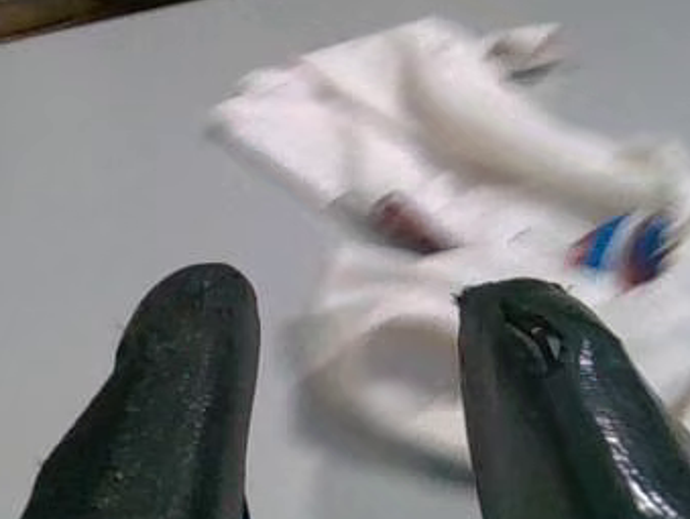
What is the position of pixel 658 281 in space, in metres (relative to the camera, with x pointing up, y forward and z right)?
(-0.006, 0.239, 0.088)

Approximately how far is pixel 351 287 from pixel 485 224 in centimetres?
8.3

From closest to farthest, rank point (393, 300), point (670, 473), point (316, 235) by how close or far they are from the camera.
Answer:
point (670, 473), point (393, 300), point (316, 235)

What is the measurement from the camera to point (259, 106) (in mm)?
458

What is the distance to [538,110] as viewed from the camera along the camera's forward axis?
46.2 centimetres

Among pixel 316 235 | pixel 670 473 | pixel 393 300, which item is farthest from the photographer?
pixel 316 235

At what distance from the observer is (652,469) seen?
0.211ft

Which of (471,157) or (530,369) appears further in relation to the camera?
(471,157)

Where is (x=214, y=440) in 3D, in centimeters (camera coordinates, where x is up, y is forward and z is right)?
(-1.5, 6.7, -1.1)

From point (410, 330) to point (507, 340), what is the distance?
0.145 meters

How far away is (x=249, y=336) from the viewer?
8.7 centimetres

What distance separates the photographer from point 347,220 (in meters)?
0.364

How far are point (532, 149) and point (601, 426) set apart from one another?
27.7 cm

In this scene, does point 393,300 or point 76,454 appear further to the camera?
point 393,300

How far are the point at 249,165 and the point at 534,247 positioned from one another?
0.173 meters

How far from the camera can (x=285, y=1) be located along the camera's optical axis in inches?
29.26

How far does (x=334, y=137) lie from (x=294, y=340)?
161 millimetres

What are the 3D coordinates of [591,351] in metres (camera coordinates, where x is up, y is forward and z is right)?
(-0.008, 0.076, 0.022)

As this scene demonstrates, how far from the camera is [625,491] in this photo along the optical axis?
0.063m

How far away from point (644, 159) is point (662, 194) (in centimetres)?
3.1

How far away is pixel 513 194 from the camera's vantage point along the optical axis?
0.330m

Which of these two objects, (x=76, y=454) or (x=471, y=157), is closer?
(x=76, y=454)

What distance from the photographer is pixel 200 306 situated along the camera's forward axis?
0.277 feet
